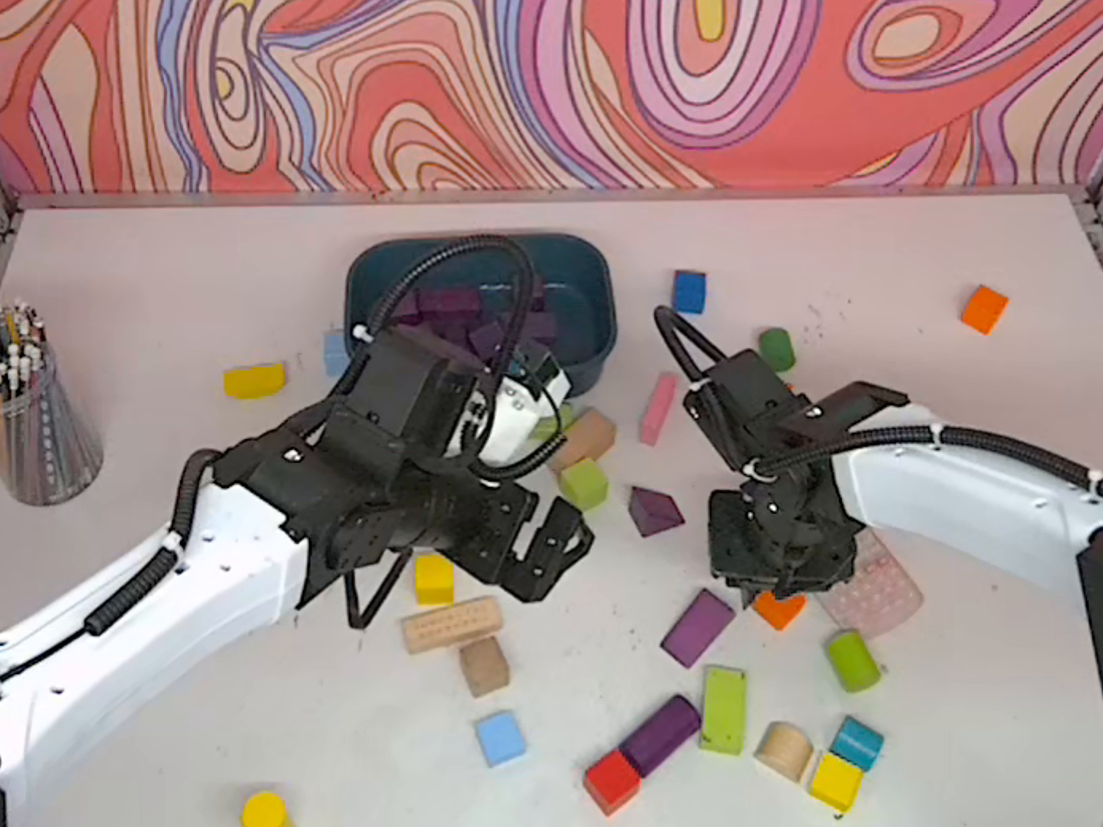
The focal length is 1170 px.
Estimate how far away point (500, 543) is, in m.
0.723
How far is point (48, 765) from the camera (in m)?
0.455
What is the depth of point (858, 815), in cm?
84.2
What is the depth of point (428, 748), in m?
0.874
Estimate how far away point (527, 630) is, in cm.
92.3
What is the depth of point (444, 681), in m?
0.901
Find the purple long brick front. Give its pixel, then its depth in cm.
(675, 719), 86.1 cm
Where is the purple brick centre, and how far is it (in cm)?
(705, 619), 92.6 cm
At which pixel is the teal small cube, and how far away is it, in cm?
(861, 745), 84.5 cm
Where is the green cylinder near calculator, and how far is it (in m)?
(849, 654), 0.892 m
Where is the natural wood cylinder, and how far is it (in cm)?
(785, 746), 86.1 cm
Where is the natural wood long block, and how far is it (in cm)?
(476, 617), 92.1 cm
